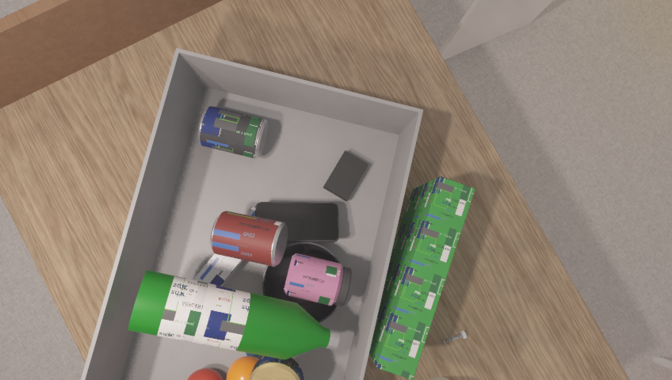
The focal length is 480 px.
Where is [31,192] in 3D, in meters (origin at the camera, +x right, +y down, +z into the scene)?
(-0.559, 0.005, 0.877)

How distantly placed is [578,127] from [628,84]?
0.273 metres

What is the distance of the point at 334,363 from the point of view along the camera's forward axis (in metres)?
0.874

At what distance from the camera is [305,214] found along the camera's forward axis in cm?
85.4

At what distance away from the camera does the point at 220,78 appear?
83.3cm

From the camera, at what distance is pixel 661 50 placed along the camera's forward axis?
1.895 meters

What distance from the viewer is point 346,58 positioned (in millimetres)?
936

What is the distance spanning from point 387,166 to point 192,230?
386 millimetres

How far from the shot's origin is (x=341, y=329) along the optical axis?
0.881 metres

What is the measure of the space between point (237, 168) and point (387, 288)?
356mm

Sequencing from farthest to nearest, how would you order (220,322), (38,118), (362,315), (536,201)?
1. (536,201)
2. (38,118)
3. (362,315)
4. (220,322)

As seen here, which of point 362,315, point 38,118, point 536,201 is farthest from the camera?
point 536,201

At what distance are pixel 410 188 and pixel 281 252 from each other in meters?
0.285

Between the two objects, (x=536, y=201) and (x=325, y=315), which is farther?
(x=536, y=201)

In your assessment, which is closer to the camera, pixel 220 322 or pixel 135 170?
pixel 220 322

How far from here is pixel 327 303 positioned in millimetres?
789

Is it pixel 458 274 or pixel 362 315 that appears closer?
pixel 362 315

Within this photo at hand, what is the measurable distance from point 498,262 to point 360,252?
0.872 feet

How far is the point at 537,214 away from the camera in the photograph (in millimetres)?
1799

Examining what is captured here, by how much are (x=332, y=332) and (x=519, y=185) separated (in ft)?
4.191

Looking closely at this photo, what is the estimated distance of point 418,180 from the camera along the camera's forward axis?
3.018ft

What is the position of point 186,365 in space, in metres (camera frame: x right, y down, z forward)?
(-0.269, 0.316, 0.859)

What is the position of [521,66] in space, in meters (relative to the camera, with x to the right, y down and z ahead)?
(0.721, -0.481, 1.855)
